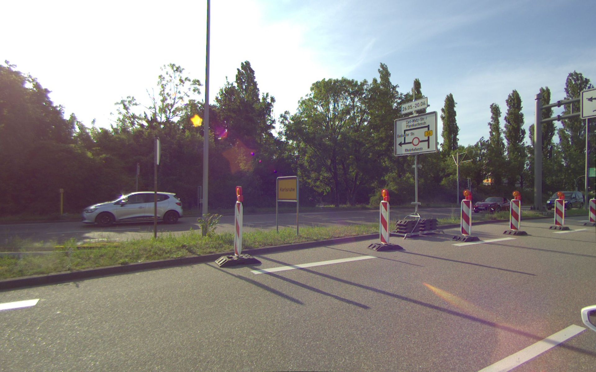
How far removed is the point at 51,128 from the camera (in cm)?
2044

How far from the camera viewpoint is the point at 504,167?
5014 centimetres

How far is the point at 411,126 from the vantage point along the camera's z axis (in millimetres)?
10400

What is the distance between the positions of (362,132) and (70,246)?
2854cm

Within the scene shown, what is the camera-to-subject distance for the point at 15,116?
16826 millimetres

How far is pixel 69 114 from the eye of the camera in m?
21.3

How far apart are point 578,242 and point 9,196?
80.5 feet

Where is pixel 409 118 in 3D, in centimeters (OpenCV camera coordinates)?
(376, -230, 1049)

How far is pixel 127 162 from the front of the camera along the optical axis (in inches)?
813

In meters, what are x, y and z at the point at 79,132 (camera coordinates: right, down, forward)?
(-16.67, -4.03, 23.04)

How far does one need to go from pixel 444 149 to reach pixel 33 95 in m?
68.7

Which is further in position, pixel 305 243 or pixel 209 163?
pixel 209 163

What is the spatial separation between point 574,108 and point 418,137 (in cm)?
1574

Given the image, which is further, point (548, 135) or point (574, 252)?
point (548, 135)

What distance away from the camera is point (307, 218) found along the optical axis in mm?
16519

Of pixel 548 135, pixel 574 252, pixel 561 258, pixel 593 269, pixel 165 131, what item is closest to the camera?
pixel 593 269

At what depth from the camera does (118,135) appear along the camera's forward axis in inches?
854

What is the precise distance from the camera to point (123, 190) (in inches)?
734

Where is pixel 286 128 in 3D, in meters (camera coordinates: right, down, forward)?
(-1.38, -6.07, 32.13)

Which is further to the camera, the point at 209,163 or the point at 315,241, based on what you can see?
the point at 209,163

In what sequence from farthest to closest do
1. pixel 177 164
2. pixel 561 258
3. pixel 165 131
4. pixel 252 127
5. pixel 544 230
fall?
1. pixel 252 127
2. pixel 165 131
3. pixel 177 164
4. pixel 544 230
5. pixel 561 258

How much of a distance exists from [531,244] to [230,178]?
790 inches

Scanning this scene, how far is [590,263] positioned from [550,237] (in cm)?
375
